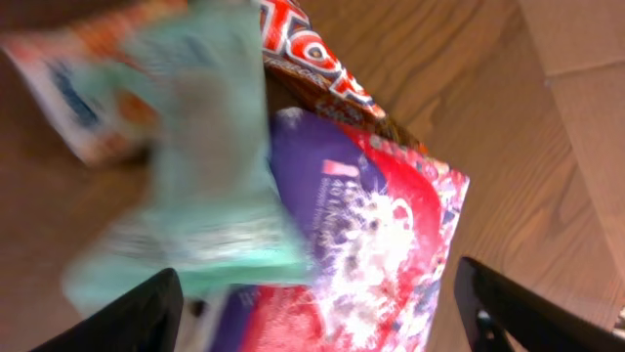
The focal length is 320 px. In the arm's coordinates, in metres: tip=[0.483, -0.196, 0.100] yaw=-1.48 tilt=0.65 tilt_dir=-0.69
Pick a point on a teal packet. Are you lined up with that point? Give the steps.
Teal packet: pixel (211, 229)
Going straight down, the gripper lands at: (257, 256)
Offset right in the image ~ -0.018 m
Offset up in the image ~ 0.012 m
Image right, in the arm's axes = (cos(yaw), sin(yaw)) = (cos(-1.48), sin(-1.48)) = (0.091, -0.996)
Image up, in the arm's axes = (-sin(yaw), cos(yaw)) = (0.996, 0.091)
Move = offset right * image right + offset up * image up = -0.018 * (0.091, -0.996) + 0.012 * (0.996, 0.091) = (0.010, 0.019) m
New position = tip + move = (0.483, -0.196) + (0.010, 0.019) = (0.493, -0.177) m
Distance to move = sqrt(0.010**2 + 0.019**2) = 0.021 m
Lined up (within 0.02 m)? 0.021 >= 0.02, so no
